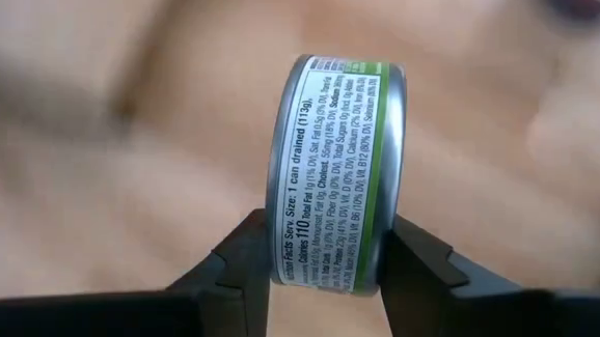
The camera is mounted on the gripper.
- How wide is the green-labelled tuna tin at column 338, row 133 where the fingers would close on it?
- 0.033 m.
